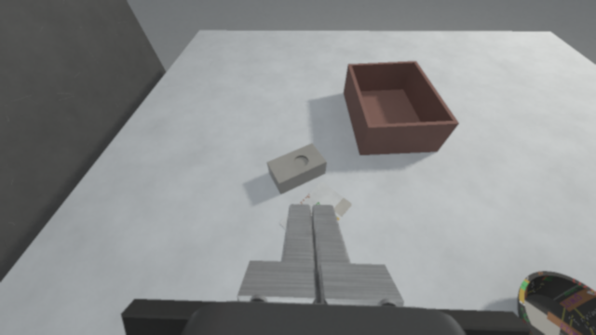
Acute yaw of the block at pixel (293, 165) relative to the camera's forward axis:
64°
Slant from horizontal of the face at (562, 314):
0°
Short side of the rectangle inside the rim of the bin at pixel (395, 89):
11.2 cm
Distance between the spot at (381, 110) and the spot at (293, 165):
21.1 cm
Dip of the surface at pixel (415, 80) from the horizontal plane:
90°
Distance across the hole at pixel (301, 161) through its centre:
2.0 cm
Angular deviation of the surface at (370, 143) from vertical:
0°
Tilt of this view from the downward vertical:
36°
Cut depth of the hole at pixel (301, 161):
0.4 cm
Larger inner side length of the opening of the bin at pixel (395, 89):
15.2 cm
